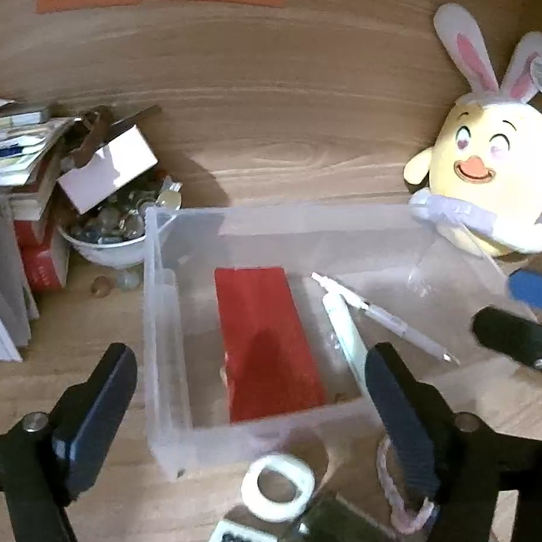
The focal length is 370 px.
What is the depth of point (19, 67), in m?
0.234
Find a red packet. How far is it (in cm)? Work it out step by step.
Pixel: (267, 339)
Edges: (223, 346), (306, 335)
Size in pixels = √((306 - 223)² + (346 - 335)²) = 84 px
Physical size ≈ 5.5 cm
Distance from the camera = focal length × physical size / size in pixels = 370 × 5.5 / 84 = 24.2 cm
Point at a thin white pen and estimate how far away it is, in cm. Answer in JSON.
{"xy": [383, 315], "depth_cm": 27.7}
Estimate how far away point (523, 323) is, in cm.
12.1
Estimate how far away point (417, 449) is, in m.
0.070
